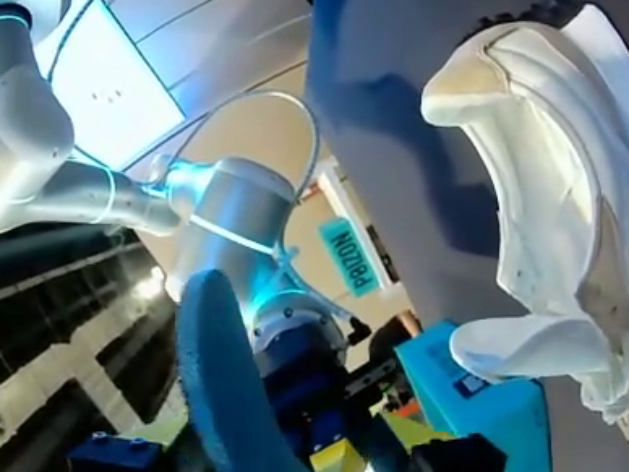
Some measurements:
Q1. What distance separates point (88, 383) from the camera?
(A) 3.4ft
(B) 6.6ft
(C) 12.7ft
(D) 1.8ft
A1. (C)

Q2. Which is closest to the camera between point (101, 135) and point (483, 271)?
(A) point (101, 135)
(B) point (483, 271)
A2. (B)

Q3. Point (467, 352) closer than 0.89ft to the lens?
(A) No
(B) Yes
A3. (B)

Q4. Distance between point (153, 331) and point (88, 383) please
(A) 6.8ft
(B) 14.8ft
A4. (A)

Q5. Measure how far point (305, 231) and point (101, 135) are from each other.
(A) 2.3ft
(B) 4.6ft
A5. (B)

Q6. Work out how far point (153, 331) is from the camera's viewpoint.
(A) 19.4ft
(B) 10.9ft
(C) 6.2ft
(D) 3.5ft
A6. (A)

